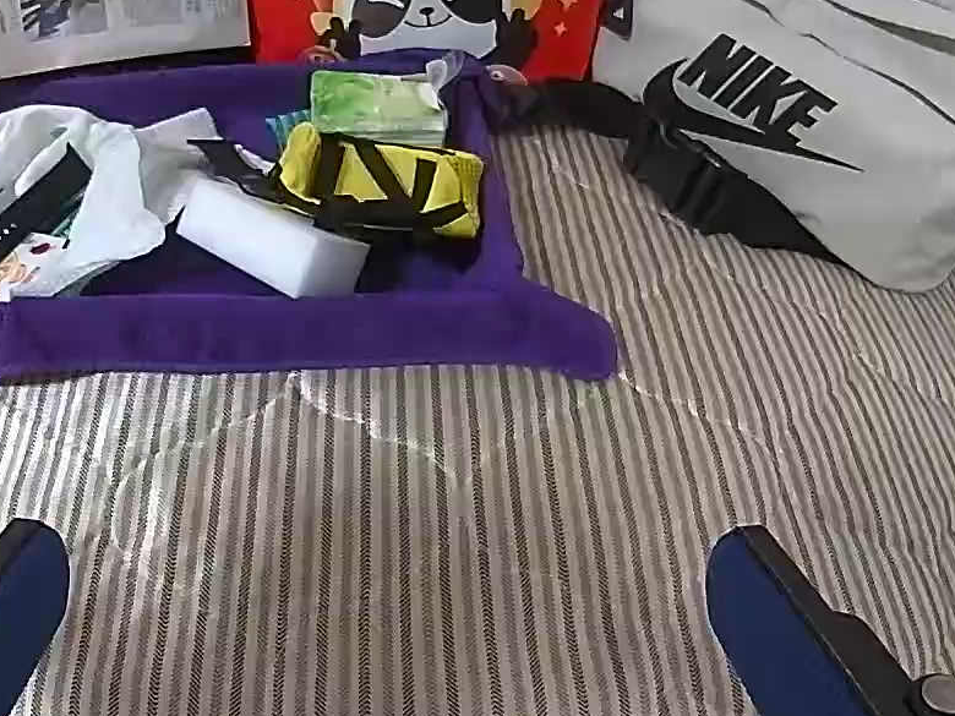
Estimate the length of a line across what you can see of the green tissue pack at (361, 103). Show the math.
Physical size ≈ 7.7 cm
Edges: (309, 97), (447, 113)
Size in pixels = √((447 - 309)² + (113 - 97)²) = 139 px
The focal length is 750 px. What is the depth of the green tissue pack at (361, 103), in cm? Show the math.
Depth = focal length · physical size / size in pixels = 750 · 7.7 / 139 = 41.5 cm
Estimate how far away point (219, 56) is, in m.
0.48
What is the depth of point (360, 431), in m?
0.33
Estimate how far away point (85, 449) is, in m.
0.32
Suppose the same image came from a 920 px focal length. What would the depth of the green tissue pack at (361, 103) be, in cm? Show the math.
Depth = focal length · physical size / size in pixels = 920 · 7.7 / 139 = 51.0 cm
